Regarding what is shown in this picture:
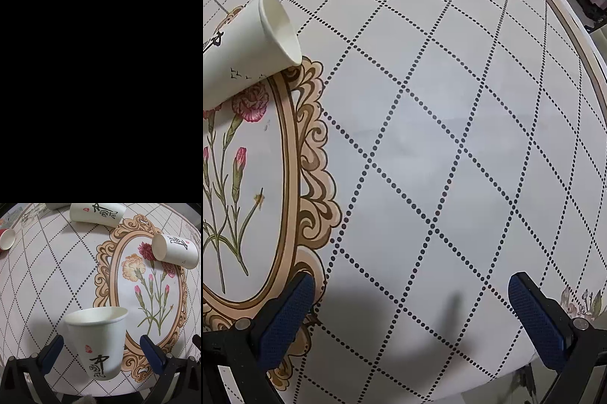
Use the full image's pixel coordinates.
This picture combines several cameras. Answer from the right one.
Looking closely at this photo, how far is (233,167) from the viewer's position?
0.147 meters

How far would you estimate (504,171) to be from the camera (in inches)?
6.67

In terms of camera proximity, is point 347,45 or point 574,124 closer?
point 347,45

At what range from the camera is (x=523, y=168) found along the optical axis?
0.563ft

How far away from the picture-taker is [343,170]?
15.7cm

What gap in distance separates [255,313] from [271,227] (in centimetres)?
7.6

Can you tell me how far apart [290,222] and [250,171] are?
53 millimetres

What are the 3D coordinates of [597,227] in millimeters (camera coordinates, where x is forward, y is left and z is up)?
(182, -203, -26)

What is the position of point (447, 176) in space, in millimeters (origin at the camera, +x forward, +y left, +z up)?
(164, -31, 19)

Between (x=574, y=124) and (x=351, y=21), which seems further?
(x=574, y=124)

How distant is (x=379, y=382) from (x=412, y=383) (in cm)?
2.9

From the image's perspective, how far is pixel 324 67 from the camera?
157 mm

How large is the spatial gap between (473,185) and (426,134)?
51 millimetres

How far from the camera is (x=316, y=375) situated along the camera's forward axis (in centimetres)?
14.8

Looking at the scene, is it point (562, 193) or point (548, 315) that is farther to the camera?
point (562, 193)

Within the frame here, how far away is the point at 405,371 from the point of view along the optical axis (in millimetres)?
157

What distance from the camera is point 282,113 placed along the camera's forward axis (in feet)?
0.499
